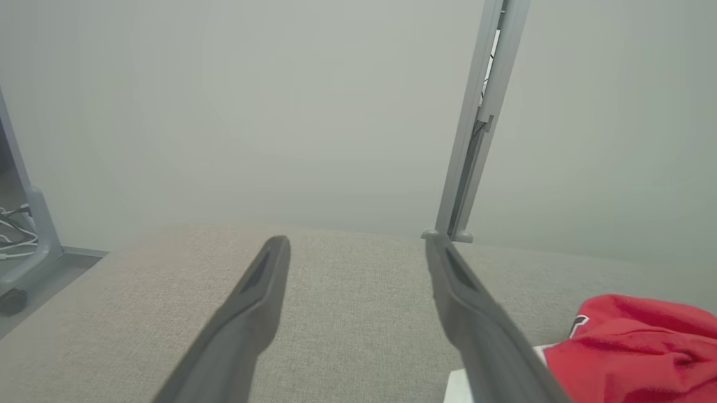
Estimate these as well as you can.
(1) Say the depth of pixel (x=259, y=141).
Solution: Its depth is about 72.5 cm.
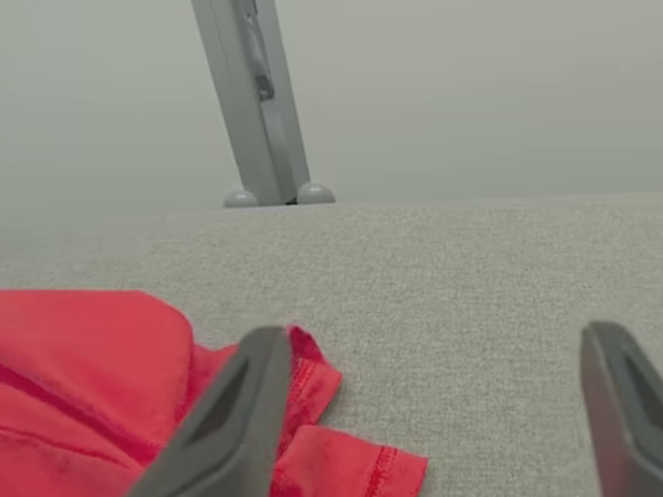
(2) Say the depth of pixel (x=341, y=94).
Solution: Its depth is about 72.3 cm.
